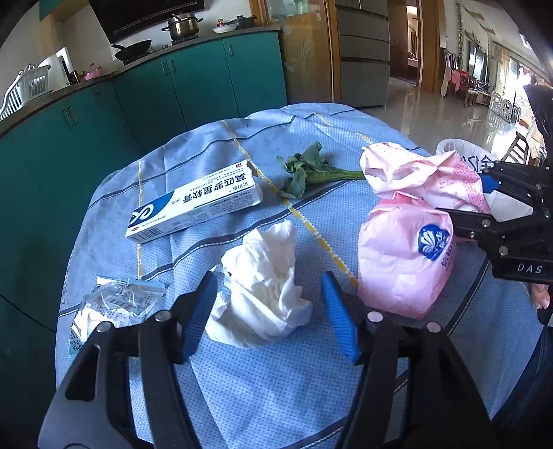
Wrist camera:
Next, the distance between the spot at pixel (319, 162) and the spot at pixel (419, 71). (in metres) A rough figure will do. ~4.55 metres
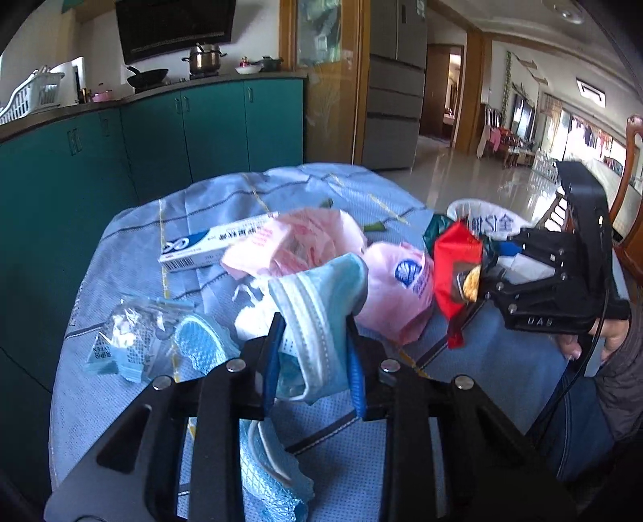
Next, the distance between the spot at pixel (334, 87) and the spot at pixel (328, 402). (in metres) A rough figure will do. ~1.52 metres
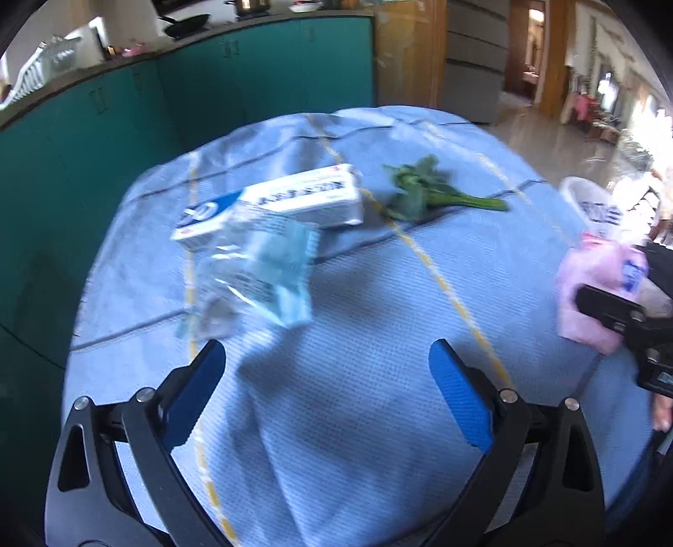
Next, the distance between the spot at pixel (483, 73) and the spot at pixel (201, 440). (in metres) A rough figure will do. ~2.18 metres
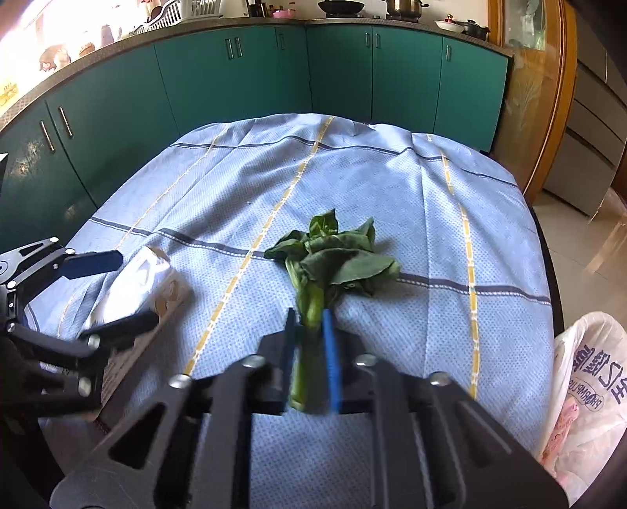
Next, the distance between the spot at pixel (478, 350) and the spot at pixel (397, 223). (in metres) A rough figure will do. ~0.11 metres
